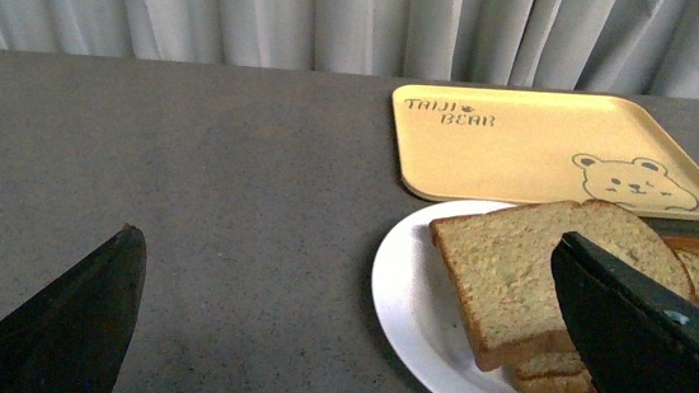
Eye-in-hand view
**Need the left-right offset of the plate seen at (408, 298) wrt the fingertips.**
69 mm to the right

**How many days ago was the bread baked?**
I can't tell from the photo when the bread was baked.

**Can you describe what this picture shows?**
Slices of bread sit on a white plate on a dark tabletop, with a yellow bear-themed tray behind them, a pale curtain in the background and black gripper fingers at the lower edges.

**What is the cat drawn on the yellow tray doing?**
It's a bear, not a cat.

